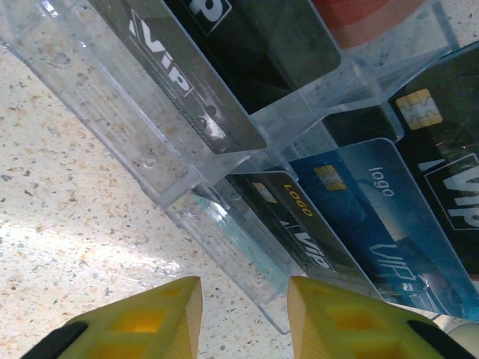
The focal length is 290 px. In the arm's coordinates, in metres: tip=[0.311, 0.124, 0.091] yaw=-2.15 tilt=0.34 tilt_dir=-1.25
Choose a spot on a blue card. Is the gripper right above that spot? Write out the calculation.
Blue card: at (382, 217)
Going straight down, the gripper lands at: (213, 216)
Gap right in the image ≈ 0.049 m
Gap up in the image ≈ 0.020 m
Image right, in the arm's axes = (cos(yaw), sin(yaw)) = (cos(-2.15), sin(-2.15)) = (-0.547, -0.837)
Image up, in the arm's axes = (-sin(yaw), cos(yaw)) = (0.837, -0.547)
Move = gap right × image right + gap up × image up = 0.049 × (-0.547, -0.837) + 0.020 × (0.837, -0.547) = (-0.010, -0.052) m
Target = tip + move = (0.311, 0.124) + (-0.010, -0.052) = (0.301, 0.072) m
Length of the move = √((-0.010)² + (-0.052)²) = 0.053 m
Lined up (within 0.02 m)? 0.053 ≥ 0.02, so no
